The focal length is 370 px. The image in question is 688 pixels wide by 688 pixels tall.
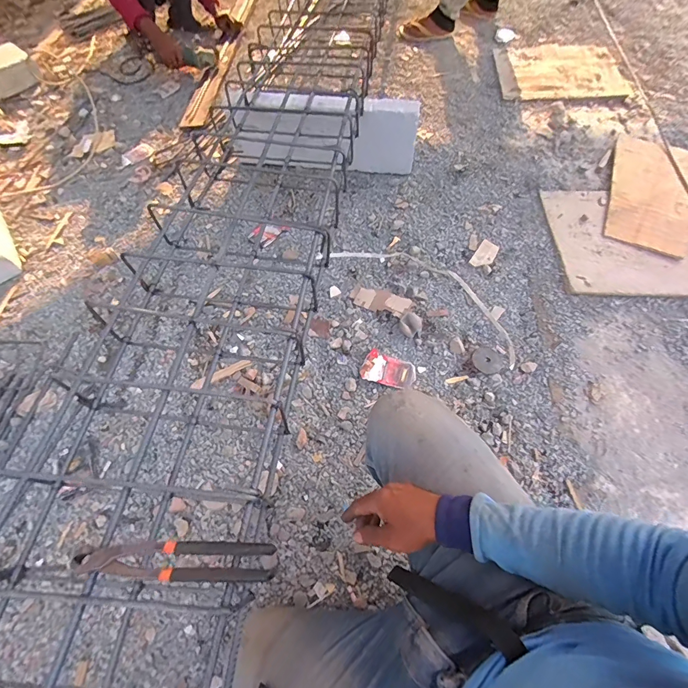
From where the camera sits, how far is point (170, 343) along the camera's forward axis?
944 millimetres

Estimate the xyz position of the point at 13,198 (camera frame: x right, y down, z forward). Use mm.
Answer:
(-1099, -485, 1243)

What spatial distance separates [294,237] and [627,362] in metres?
0.917

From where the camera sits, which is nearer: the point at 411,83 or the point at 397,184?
the point at 397,184

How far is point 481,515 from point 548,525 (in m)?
0.066

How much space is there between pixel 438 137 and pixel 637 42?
1.194m

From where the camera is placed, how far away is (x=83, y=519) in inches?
30.07

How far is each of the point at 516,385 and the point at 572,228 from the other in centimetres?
53.4

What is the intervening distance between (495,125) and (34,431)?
1.660m

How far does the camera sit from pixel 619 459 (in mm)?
775

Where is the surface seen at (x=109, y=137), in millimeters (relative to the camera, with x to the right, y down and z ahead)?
(-871, -768, 1389)

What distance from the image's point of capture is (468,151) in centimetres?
127.7

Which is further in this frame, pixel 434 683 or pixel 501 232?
pixel 501 232

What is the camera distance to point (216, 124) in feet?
4.517

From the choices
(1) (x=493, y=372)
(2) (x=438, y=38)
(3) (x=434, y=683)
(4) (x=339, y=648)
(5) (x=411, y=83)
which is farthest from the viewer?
(2) (x=438, y=38)

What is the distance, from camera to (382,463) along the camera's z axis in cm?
57.0

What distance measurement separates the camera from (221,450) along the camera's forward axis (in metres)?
0.814

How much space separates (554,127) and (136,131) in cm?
153.1

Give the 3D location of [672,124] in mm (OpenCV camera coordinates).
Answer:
(1165, -778, 1324)

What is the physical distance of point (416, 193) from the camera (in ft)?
3.861

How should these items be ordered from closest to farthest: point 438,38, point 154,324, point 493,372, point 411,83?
point 493,372 < point 154,324 < point 411,83 < point 438,38

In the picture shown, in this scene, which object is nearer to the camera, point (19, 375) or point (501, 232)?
point (19, 375)

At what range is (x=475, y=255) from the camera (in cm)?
104.4
